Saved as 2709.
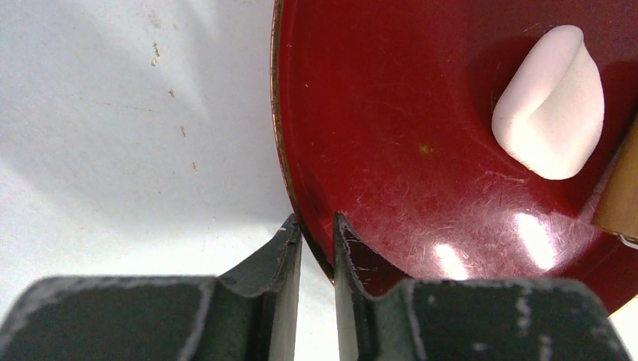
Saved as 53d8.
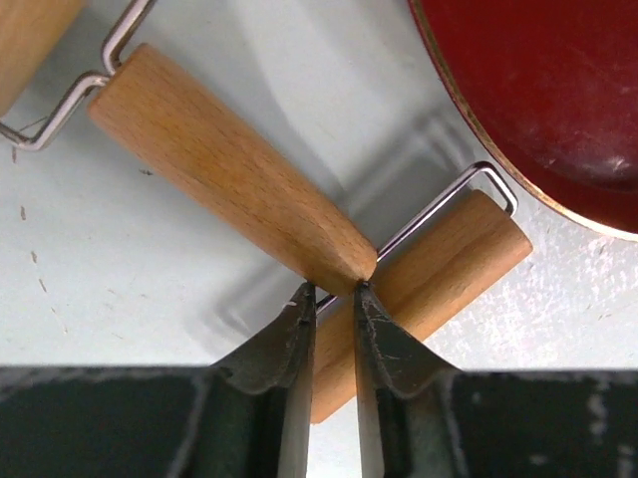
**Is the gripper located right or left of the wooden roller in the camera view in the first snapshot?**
Left

